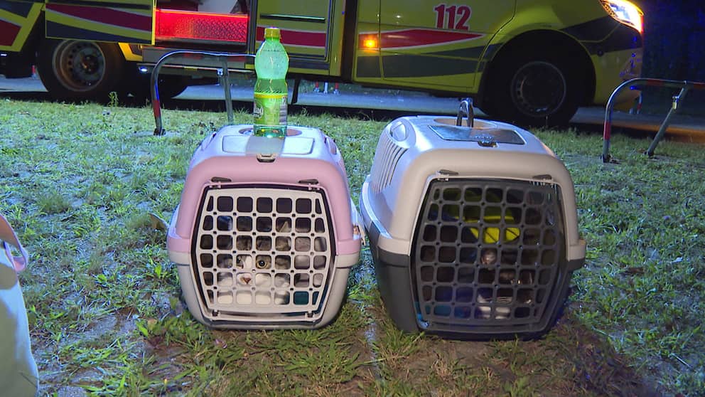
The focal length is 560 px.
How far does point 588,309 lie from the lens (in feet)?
6.69

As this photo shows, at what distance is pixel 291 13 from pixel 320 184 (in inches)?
173

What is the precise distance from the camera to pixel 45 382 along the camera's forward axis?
58.5 inches

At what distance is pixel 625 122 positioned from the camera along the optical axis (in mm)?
8188

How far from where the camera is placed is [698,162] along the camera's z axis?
459cm

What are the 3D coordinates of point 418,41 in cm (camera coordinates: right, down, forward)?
(65, -156, 554)

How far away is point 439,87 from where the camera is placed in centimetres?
573

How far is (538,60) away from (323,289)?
467 centimetres

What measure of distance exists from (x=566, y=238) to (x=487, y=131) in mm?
467

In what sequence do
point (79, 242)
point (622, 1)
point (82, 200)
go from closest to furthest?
point (79, 242), point (82, 200), point (622, 1)

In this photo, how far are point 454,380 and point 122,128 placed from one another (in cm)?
389

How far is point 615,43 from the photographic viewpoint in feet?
17.8

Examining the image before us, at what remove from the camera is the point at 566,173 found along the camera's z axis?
1.68 metres

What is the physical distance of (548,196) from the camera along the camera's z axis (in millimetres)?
1695

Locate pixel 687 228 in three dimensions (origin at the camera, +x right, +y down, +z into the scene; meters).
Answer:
(1.72, 0.15, 2.85)

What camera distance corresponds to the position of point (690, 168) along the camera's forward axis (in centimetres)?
430

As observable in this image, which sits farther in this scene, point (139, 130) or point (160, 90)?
point (160, 90)

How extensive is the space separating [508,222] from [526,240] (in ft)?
0.33

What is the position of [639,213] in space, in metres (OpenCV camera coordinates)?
(1.57, 0.08, 3.05)

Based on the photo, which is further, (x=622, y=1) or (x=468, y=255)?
(x=622, y=1)

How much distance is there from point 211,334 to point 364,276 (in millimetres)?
701

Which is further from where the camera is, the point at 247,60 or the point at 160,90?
the point at 160,90

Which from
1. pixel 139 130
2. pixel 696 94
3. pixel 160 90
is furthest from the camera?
pixel 696 94
